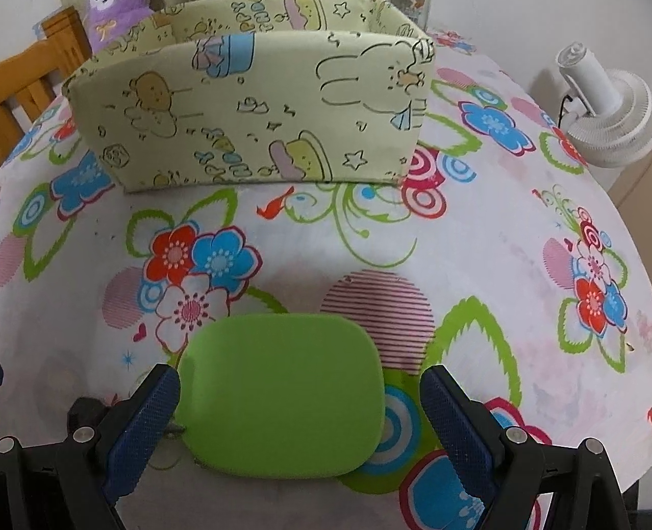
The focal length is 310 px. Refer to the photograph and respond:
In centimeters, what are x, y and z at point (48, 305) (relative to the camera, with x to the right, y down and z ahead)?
(-17.7, 2.4, 14.1)

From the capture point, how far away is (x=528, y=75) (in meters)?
0.55

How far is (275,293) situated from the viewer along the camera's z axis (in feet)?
0.50

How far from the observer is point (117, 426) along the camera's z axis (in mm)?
64

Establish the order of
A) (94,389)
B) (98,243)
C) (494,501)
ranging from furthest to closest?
(98,243), (94,389), (494,501)

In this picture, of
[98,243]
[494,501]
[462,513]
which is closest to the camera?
[494,501]

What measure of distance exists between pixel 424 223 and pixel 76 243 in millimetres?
230

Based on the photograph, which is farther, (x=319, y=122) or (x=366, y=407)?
(x=319, y=122)

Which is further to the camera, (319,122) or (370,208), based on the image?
(370,208)

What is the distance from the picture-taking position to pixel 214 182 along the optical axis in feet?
0.60

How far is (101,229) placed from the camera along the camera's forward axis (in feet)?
0.57

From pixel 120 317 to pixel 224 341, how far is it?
0.07m

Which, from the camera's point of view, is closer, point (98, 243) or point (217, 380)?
point (217, 380)

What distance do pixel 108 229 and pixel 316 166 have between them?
142 millimetres

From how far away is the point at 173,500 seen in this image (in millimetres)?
97

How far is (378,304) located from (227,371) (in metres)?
0.08

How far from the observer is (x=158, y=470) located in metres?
0.10

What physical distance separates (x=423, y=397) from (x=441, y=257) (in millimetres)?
85

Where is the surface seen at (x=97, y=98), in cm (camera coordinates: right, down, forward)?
(-11.5, -8.9, 11.3)

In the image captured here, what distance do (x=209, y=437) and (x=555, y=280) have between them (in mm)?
214

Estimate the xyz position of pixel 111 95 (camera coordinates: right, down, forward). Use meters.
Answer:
(-0.105, -0.088, 0.114)

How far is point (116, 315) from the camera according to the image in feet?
0.47

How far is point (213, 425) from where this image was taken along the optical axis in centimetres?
11.2
